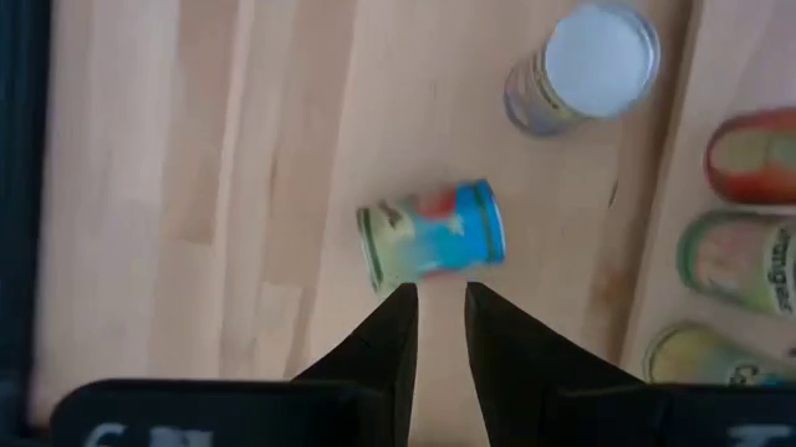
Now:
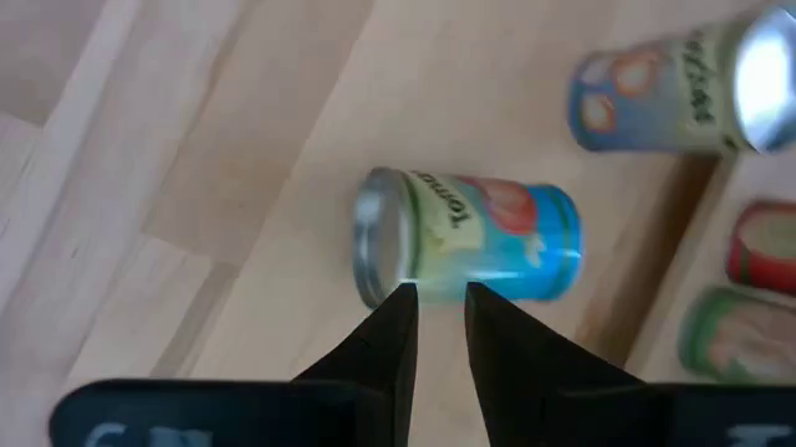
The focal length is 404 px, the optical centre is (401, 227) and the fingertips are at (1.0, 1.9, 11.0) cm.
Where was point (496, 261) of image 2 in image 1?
[428, 240]
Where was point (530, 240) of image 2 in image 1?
[451, 220]
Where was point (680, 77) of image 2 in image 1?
[535, 85]
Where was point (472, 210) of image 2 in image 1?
[403, 213]
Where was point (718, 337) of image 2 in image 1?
[698, 260]
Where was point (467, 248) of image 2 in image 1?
[404, 239]
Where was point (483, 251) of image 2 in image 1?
[415, 236]
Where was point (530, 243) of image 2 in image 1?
[452, 223]
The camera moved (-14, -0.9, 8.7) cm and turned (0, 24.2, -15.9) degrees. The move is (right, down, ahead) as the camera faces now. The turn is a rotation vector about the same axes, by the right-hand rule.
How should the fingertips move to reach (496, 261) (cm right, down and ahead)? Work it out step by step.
Match in image 1: (428, 240)
Lens distortion: small
Corrected for the turn = (428, 240) rotated by (0, -24.2, 15.9) degrees = (248, 223)
Disparity in x = 248 − 496 = -248 px
Pixels from centre = 248 − 401 = -153 px
Depth = (focal length × move right − pixels from centre × move ahead) ÷ disparity = (404 × (-14) − (-153) × 8.7) ÷ (-248) = (-5656 − (-1331.1)) ÷ (-248) = -4324.9 ÷ (-248) = 17.4 cm
Right of the camera = (x − centre x) × depth ÷ focal length = (496 − 401) × 17.4 ÷ 404 = 4.1 cm
Down from the camera = (y − centre y) × depth ÷ focal length = (261 − 227) × 17.4 ÷ 404 = 1.5 cm
From the fingertips = (right, down, depth) − fingertips = (4.1, 1.5, 17.4) − (1.0, 1.9, 11.0) = (3.1, -0.4, 6.4) cm
Between the fingers? no
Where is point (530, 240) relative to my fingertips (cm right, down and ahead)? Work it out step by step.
Match in image 1: (451, 220)
Lens distortion: small
Corrected for the turn = (451, 220) rotated by (0, -24.2, 15.9) degrees = (279, 210)
Disparity in x = 279 − 530 = -251 px
Pixels from centre = 279 − 401 = -122 px
Depth = (focal length × move right − pixels from centre × move ahead) ÷ disparity = (404 × (-14) − (-122) × 8.7) ÷ (-251) = (-5656 − (-1061.4)) ÷ (-251) = -4594.6 ÷ (-251) = 18.3 cm
Right of the camera = (x − centre x) × depth ÷ focal length = (530 − 401) × 18.3 ÷ 404 = 5.8 cm
Down from the camera = (y − centre y) × depth ÷ focal length = (240 − 227) × 18.3 ÷ 404 = 0.6 cm
From the fingertips = (right, down, depth) − fingertips = (5.8, 0.6, 18.3) − (1.0, 1.9, 11.0) = (4.8, -1.3, 7.3) cm
Between the fingers? no
